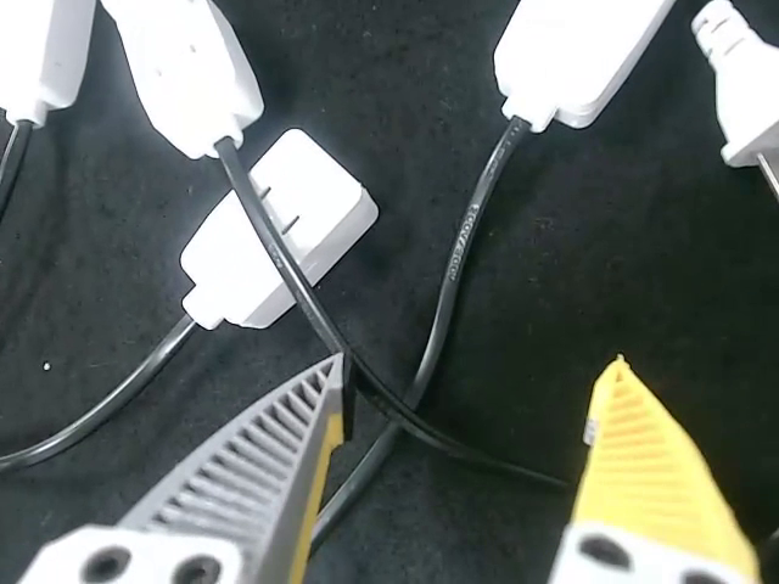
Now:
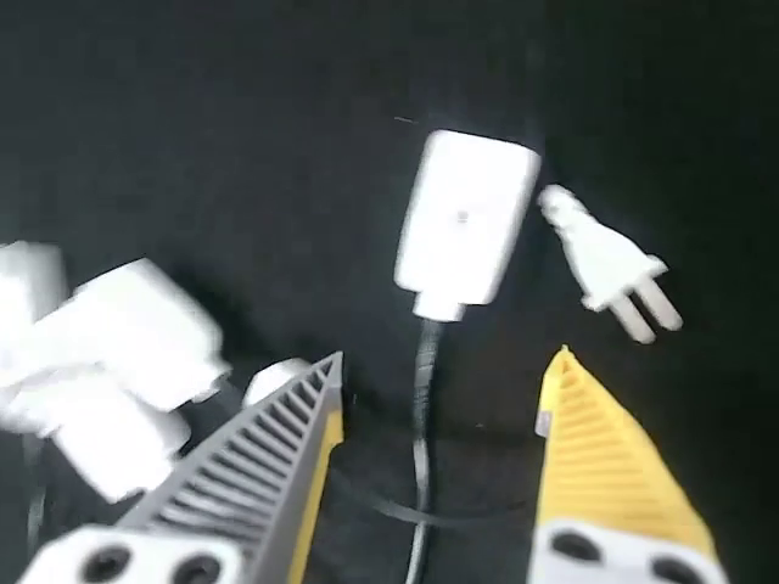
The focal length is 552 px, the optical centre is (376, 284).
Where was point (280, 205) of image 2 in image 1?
out of view
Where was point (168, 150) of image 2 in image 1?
out of view
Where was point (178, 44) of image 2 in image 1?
out of view
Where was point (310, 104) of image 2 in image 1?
out of view
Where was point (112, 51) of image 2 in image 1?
out of view
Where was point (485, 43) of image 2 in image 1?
out of view
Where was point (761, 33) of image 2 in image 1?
out of view
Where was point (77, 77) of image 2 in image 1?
out of view
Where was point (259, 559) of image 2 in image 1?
on the gripper
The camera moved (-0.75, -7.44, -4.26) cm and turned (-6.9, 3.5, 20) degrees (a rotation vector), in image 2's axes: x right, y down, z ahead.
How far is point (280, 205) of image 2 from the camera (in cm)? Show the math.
In image 1: out of view, so can't triangulate
Depth by eye ~ 20.0 cm
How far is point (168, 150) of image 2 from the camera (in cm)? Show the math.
In image 1: out of view, so can't triangulate
Depth by eye ~ 21.0 cm
